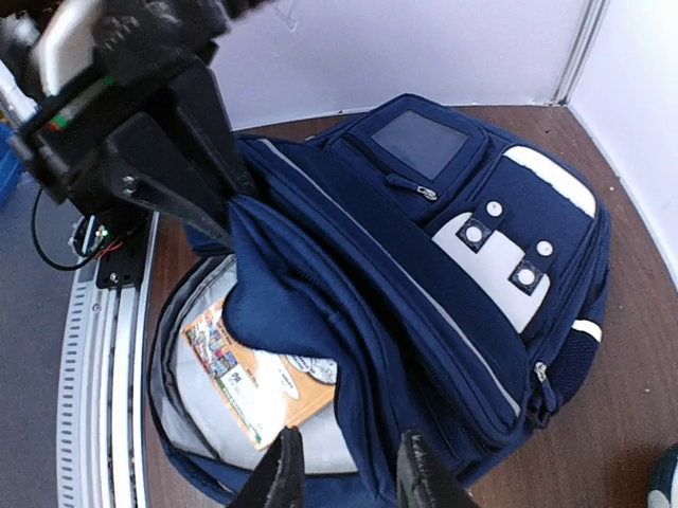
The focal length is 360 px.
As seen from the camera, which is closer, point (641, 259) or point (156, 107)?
point (156, 107)

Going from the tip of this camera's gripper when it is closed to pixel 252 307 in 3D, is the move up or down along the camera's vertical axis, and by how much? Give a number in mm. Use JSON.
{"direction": "up", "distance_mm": 37}

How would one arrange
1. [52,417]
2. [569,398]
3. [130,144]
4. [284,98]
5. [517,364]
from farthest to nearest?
[284,98] > [52,417] > [569,398] > [517,364] > [130,144]

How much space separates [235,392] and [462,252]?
224 mm

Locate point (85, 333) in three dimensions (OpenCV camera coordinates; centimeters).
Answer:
(-32.2, 10.2, 35.8)

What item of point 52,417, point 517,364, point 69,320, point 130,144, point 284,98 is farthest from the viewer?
point 284,98

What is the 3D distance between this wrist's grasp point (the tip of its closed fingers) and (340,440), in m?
0.204

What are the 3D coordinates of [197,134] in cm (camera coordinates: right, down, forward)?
(-5.8, -4.6, 12.9)

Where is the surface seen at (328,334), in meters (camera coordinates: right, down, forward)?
(-0.005, 0.026, 0.111)

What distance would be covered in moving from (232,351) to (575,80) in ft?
2.389

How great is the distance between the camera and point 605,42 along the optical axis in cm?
43.3

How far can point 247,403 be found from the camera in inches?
10.80

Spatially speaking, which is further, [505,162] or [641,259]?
[641,259]

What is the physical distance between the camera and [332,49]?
0.490 metres

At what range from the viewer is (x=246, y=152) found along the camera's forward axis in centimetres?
17.3

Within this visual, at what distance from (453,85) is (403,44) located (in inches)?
5.18

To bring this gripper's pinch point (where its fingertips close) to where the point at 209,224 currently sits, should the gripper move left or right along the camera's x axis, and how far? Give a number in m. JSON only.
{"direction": "left", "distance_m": 0.058}

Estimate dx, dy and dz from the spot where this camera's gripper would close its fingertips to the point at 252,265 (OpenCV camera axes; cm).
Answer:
(-3.2, -5.0, 2.5)

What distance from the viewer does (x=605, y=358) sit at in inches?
12.84

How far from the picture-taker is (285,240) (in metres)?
0.128

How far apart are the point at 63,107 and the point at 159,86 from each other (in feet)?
0.122

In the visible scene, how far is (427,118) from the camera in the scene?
1.245 feet

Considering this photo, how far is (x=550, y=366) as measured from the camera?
257 mm

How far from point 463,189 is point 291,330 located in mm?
264

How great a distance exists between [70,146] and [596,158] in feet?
2.182

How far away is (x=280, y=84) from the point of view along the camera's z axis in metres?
0.528
